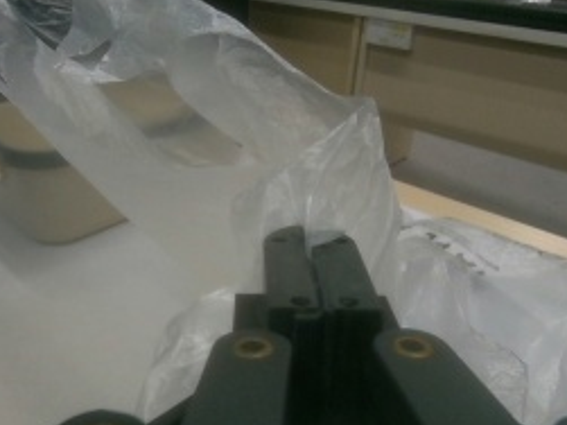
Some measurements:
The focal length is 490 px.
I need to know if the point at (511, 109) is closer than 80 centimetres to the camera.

Nope.

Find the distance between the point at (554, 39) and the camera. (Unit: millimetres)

1386 millimetres.

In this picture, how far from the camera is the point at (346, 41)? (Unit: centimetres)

189.5 centimetres.

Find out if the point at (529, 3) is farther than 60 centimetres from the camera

Yep.

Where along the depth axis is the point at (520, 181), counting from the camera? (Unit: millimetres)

2302 millimetres.

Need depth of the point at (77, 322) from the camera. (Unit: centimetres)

33.3 centimetres.

